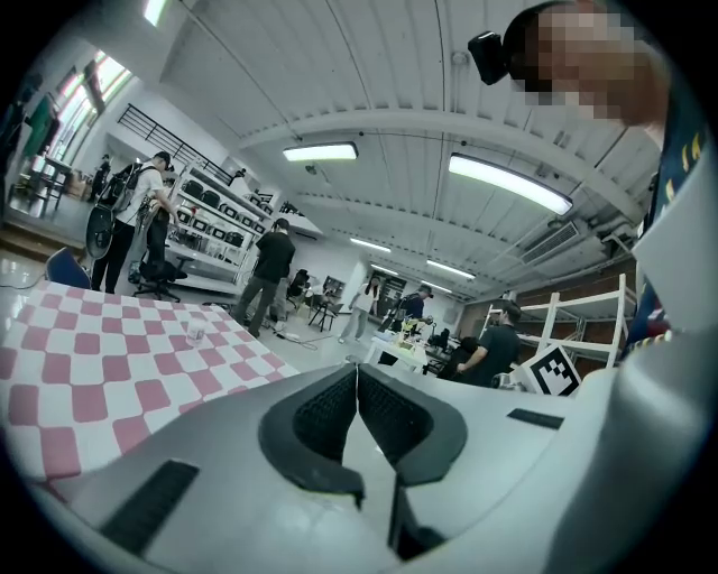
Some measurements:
Input: Please tell me the depth of point <500, 205> as seen from the camera. Use meters. Round it.
Output: 1.7
Input: depth of point <460, 187>
Use meters. Round it.
Output: 1.8
Input: Please report the distance between the lens and point <226, 235>. Use meters. Round it.
Output: 2.5
Input: how much further back is point <383, 253> compared to point <412, 343>
Use meters. Round it.
Output: 3.4
Input: Give me the range from the camera to point <351, 197>. Use meters. Round it.
Output: 3.3
